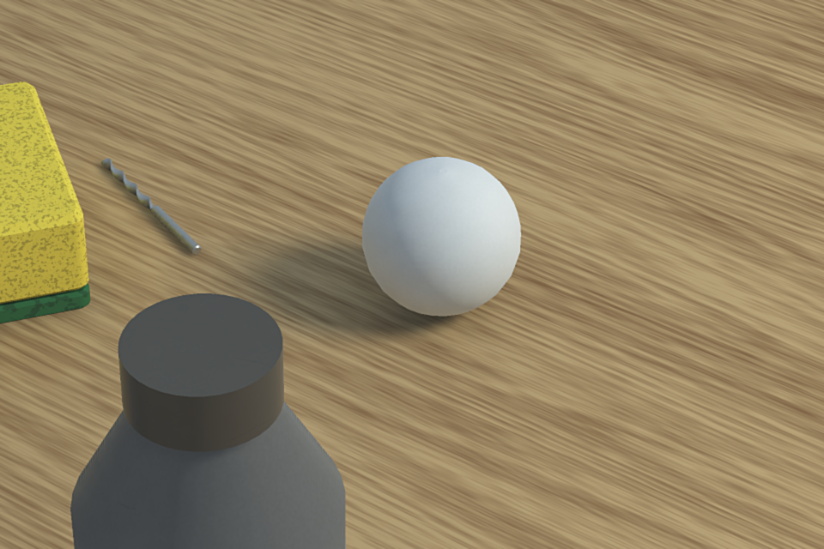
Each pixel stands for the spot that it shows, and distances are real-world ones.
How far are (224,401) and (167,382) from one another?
0.035 ft

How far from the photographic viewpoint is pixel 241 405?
422 mm

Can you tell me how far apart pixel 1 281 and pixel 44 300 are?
0.047 feet

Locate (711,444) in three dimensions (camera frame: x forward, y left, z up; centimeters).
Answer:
(60.1, -7.6, -4.3)

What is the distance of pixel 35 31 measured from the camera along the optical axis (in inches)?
29.76

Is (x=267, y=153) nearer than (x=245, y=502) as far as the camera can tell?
No

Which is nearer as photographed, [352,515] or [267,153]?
[352,515]

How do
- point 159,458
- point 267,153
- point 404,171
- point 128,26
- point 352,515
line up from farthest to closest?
1. point 128,26
2. point 267,153
3. point 404,171
4. point 352,515
5. point 159,458

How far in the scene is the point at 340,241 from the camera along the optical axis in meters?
0.668

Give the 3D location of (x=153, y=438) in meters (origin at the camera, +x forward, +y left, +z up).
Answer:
(0.427, 0.047, -0.030)

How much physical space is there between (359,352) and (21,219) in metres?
0.096

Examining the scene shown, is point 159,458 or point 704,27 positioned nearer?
point 159,458

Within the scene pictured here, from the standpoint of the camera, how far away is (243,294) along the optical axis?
0.648 metres

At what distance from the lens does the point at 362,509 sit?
22.83 inches

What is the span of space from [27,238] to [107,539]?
0.198 m

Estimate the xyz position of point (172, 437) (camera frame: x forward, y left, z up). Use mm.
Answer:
(425, 43, -29)

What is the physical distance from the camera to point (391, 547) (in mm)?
569

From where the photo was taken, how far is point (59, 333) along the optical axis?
0.633 meters

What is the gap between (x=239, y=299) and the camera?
0.440 metres

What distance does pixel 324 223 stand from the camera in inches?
26.57

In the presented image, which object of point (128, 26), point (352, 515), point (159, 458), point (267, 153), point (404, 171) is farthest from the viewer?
point (128, 26)

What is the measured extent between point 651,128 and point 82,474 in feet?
1.010

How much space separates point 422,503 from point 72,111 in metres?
0.204
